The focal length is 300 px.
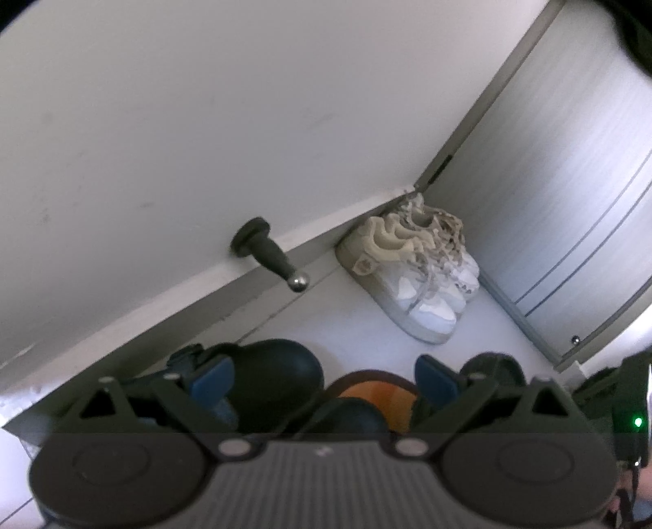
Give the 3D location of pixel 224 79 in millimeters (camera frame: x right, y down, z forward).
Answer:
(-54, -110, 122)

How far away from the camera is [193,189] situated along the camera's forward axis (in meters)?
0.172

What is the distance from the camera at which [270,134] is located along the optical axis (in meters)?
0.190

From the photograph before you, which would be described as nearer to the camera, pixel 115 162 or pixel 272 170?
pixel 115 162

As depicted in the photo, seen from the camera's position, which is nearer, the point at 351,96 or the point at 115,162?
the point at 115,162

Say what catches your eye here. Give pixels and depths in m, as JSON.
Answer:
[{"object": "black door stop", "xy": [269, 256], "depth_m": 0.264}, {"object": "orange mat", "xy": [375, 391], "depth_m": 0.365}, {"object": "grey shutter-front cabinet", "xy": [571, 204], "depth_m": 0.585}]

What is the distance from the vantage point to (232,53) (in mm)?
111

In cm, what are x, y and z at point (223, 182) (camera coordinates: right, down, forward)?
(-7.3, -7.4, 19.1)

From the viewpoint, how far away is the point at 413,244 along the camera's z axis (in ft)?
1.628

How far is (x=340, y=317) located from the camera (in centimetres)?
42.7

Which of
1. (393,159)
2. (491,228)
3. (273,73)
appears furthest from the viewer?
(491,228)

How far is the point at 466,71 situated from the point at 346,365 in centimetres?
53.8

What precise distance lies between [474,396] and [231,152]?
190mm

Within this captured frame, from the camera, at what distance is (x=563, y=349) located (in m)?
0.727

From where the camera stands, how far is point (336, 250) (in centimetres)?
51.4

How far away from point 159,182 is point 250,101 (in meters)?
0.073

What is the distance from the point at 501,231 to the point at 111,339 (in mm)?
901

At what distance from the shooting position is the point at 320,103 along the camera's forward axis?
0.204 metres
